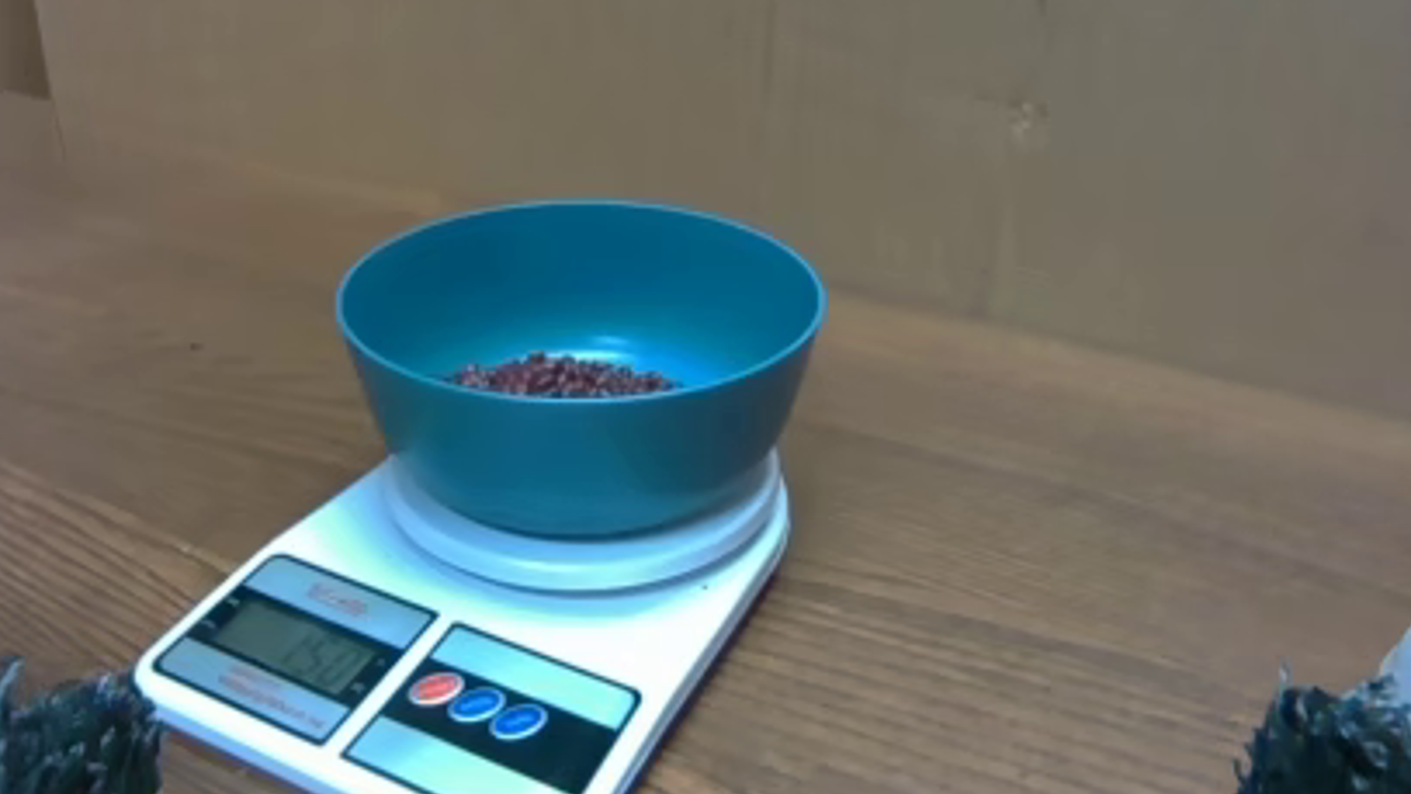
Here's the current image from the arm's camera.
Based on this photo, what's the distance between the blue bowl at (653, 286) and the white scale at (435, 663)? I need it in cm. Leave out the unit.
18.5

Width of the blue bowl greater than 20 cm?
No

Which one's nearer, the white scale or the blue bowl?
white scale

